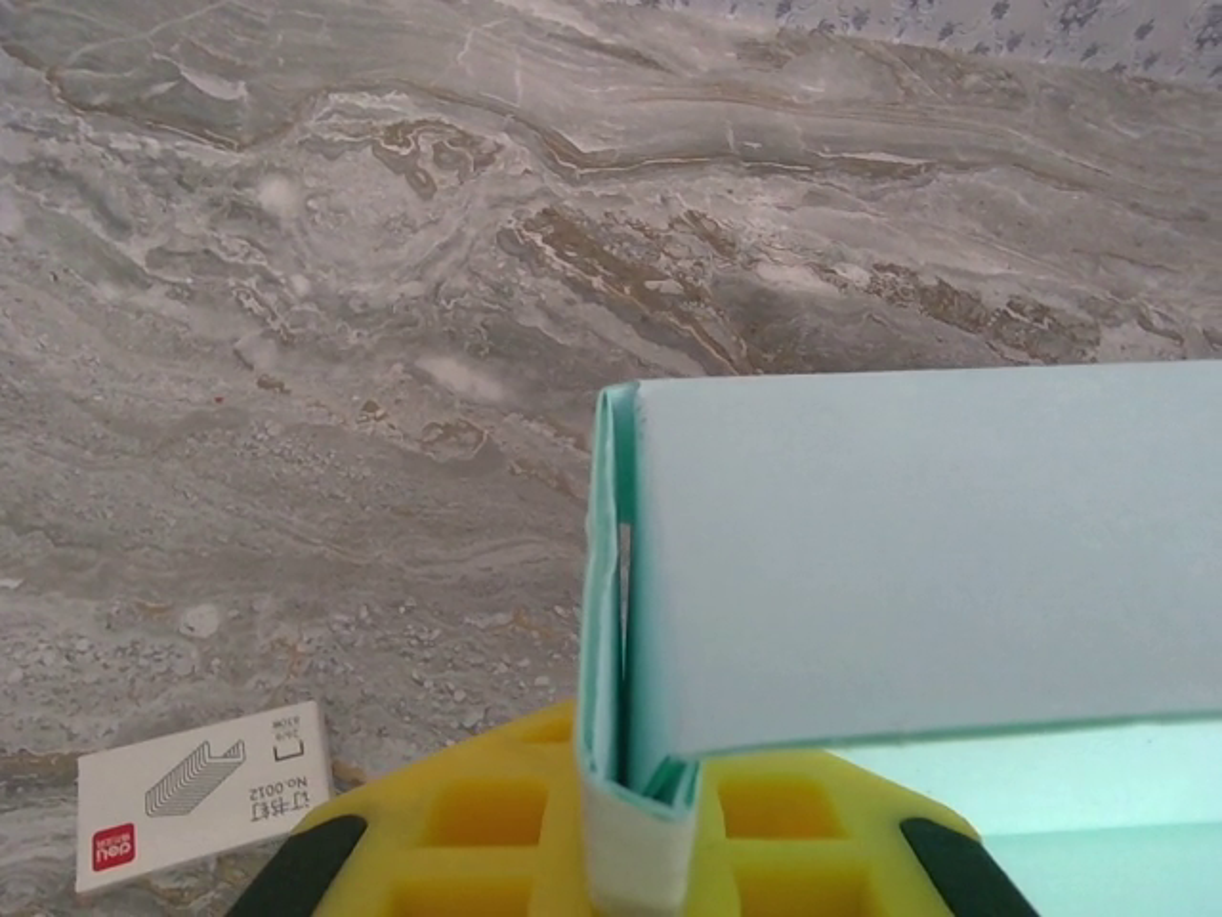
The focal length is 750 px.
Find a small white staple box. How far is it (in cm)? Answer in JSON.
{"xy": [172, 801], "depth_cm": 17.8}
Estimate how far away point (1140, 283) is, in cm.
38.8
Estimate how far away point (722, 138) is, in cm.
37.2
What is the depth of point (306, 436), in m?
0.249
